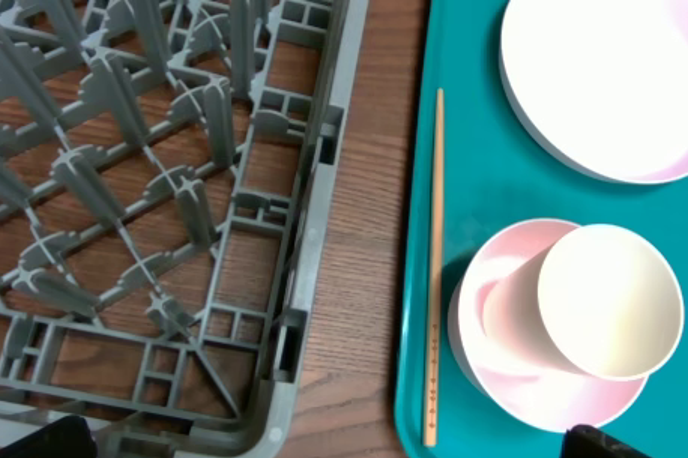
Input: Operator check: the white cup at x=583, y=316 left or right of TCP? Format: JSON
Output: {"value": "right"}
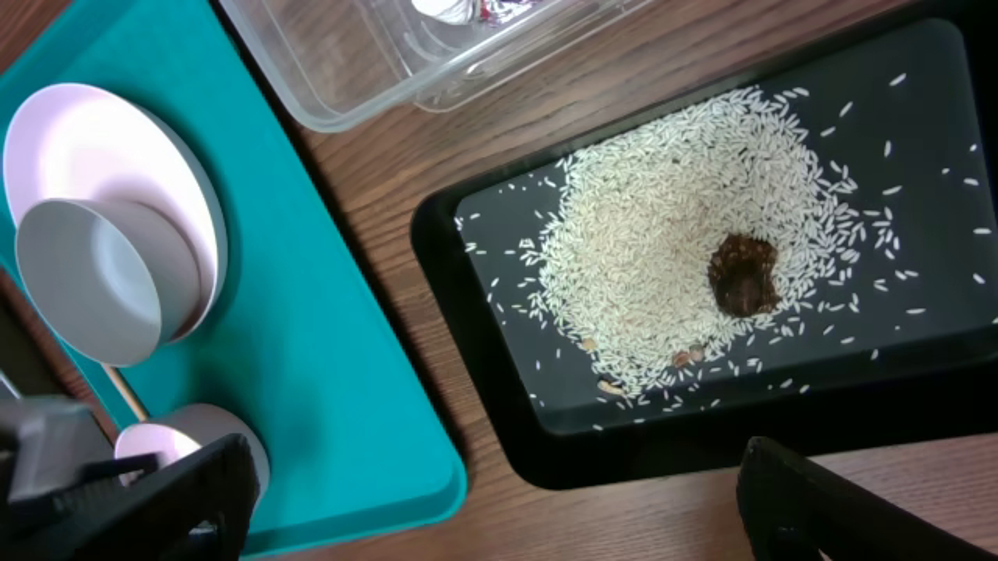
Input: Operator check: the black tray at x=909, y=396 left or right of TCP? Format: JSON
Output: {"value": "right"}
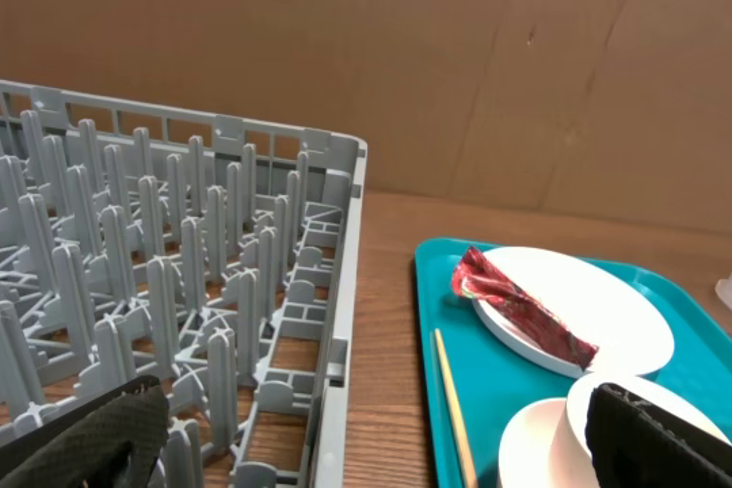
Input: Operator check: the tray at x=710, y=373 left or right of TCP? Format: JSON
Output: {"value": "right"}
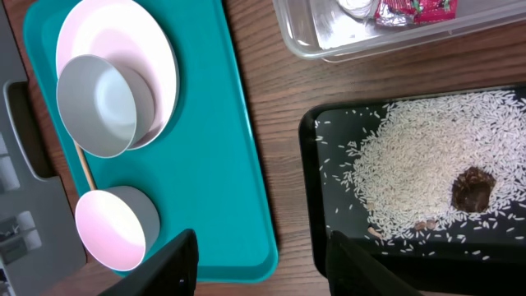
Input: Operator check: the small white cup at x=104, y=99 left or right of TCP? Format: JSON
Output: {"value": "left"}
